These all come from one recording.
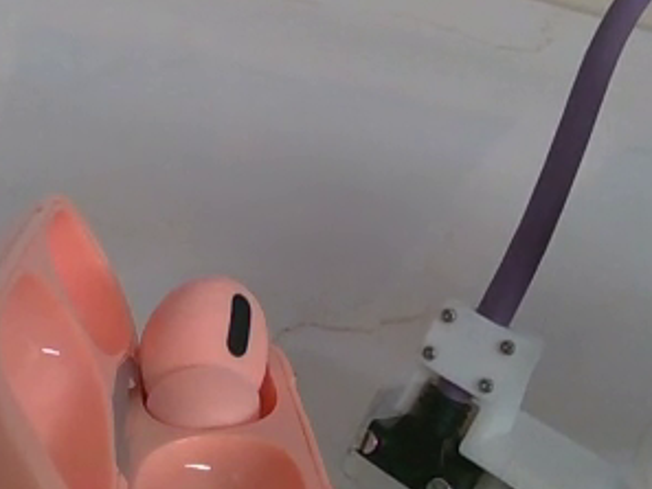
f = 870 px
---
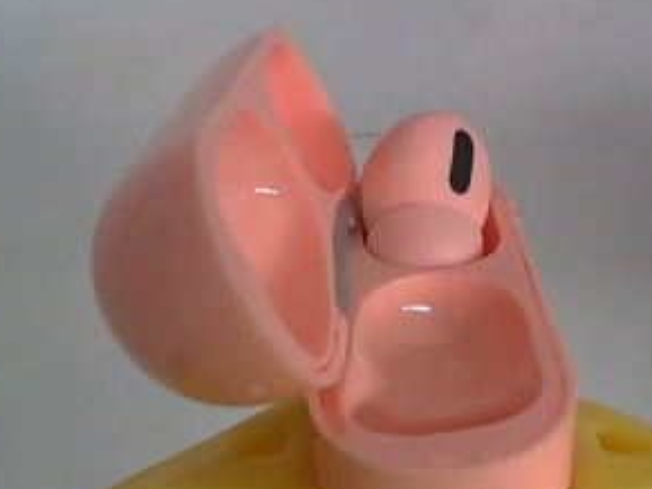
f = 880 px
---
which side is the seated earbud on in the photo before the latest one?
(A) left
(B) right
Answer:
A
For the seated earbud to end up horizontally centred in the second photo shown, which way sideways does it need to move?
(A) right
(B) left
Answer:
B
